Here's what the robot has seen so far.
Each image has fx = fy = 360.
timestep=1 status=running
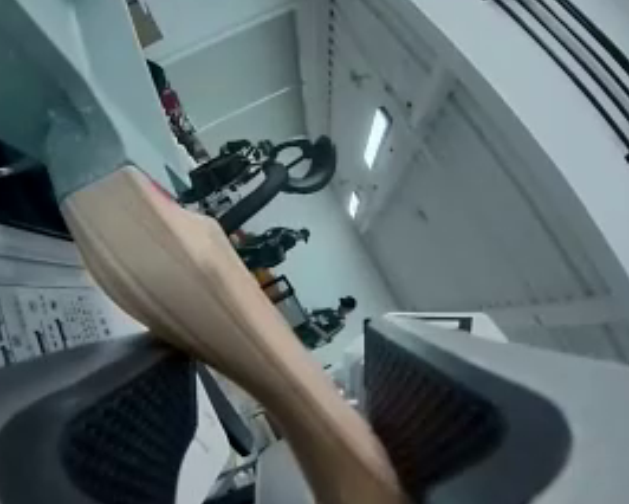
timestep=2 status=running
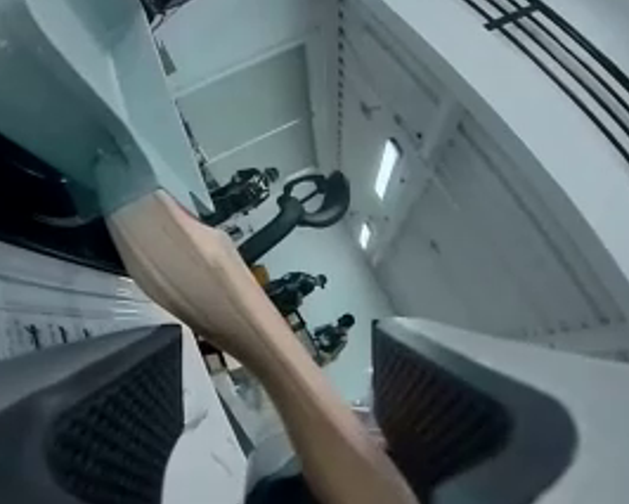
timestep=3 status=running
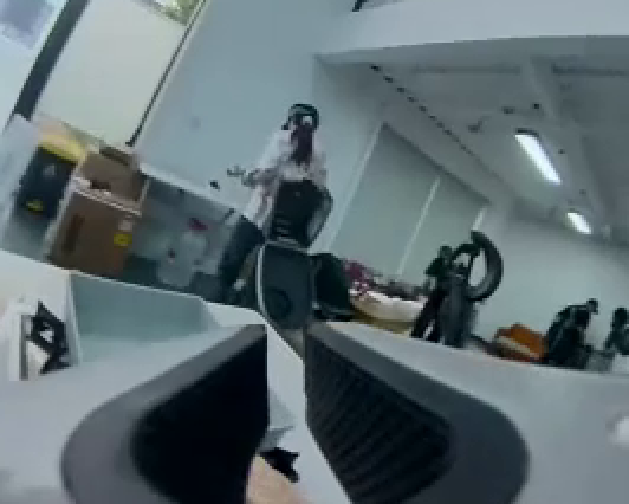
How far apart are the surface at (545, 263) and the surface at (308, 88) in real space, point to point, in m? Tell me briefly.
roughly 4.65 m
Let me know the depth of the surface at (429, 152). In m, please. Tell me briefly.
Close to 4.74 m.
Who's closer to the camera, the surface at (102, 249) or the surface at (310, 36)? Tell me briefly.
The surface at (102, 249) is nearer the lens.
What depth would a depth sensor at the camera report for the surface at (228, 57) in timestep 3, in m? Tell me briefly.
The camera is 2.83 m from the surface at (228, 57) in timestep 3.
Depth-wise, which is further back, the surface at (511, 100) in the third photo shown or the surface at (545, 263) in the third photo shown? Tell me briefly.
The surface at (545, 263) in the third photo shown is further.
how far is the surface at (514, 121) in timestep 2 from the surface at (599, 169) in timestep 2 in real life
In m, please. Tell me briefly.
Approximately 0.62 m.
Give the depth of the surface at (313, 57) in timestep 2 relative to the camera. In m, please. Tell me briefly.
Depth: 4.00 m.
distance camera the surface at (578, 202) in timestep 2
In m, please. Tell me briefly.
1.87 m from the camera.
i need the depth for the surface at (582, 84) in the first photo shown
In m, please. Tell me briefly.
Its depth is about 2.00 m.
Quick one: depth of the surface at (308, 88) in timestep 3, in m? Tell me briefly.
The depth is 3.38 m.
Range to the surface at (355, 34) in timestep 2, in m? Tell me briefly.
Maybe 3.36 m.
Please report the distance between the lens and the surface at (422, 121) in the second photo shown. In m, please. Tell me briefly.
About 3.22 m.
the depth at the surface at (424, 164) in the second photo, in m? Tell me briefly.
The surface at (424, 164) in the second photo sits about 3.22 m away.
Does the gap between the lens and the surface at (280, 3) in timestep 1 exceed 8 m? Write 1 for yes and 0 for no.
0
